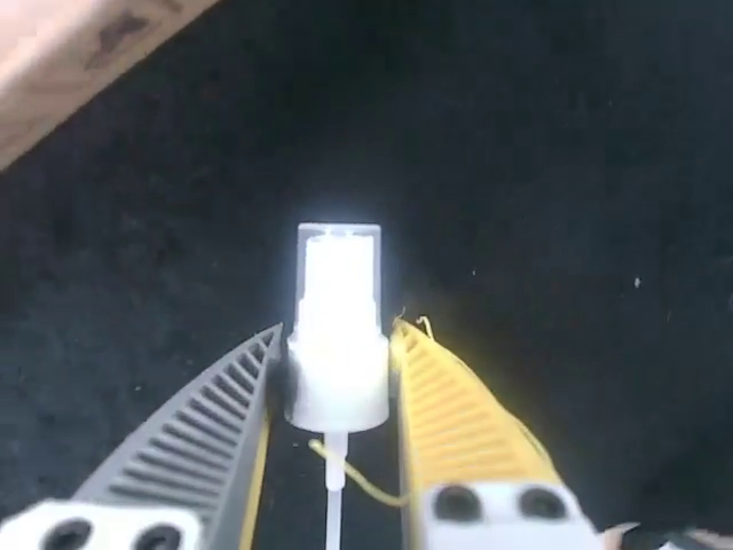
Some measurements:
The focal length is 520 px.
Prompt: How far off is the point at (720,495) from whoever took this picture?
Response: Somewhere near 17.1 centimetres.

Prompt: Camera-to-point at (654,431) range?
Response: It's about 16.3 centimetres away.

Prompt: What is the depth value of the point at (315,166)?
Response: About 13.5 centimetres.

Prompt: How far away from the viewer does the point at (183,41) sit?
Response: About 12.5 centimetres.

Prompt: depth from camera for the point at (686,41)
Response: About 13.3 centimetres from the camera.

Prompt: Let me know the depth of the point at (89,473).
Response: I'd say 15.7 centimetres.

Prompt: In this picture, how far from the camera is the point at (498,89)?
Response: Depth: 13.3 centimetres.

